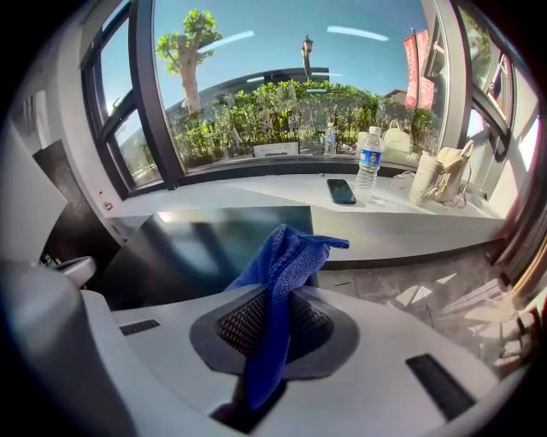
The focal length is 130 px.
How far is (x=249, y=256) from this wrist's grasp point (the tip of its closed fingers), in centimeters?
6.6

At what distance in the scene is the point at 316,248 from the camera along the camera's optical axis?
0.340 feet

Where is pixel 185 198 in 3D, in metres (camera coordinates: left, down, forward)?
(0.453, -0.105, 0.554)

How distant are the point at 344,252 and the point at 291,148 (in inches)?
23.26

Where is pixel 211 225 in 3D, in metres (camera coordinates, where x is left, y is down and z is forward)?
(0.120, 0.011, 0.219)

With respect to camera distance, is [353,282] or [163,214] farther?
[353,282]

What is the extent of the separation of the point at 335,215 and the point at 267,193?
0.853 feet

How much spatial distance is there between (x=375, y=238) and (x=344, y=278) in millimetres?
282

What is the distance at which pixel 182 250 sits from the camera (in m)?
0.180

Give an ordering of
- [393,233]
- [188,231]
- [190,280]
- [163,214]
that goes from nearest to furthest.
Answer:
[190,280] < [188,231] < [163,214] < [393,233]

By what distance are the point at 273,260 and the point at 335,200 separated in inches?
14.16

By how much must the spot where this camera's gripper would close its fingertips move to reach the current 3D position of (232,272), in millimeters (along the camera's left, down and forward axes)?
(49, 13, 43)

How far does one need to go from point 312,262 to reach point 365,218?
0.370 m

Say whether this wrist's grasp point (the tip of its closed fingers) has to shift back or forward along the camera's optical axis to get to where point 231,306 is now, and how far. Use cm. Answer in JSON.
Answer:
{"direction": "back", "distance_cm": 4.1}

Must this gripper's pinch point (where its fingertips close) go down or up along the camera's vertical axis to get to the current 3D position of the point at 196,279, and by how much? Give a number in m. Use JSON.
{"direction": "down", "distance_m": 0.025}

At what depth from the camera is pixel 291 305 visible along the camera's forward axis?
93 millimetres

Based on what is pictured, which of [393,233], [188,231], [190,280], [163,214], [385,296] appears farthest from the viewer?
[385,296]

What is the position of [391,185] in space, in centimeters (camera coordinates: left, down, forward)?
(-50.5, -15.3, 45.7)

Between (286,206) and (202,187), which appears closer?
(286,206)

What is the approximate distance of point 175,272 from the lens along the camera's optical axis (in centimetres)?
15.1

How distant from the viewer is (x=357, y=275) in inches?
22.88

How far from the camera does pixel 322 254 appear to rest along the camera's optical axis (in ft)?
0.336

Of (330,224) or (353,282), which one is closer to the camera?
(330,224)

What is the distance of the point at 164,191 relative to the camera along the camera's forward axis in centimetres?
69.7

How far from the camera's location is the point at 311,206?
1.325ft

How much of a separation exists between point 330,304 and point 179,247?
23.1 centimetres

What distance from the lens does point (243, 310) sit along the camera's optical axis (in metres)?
0.070
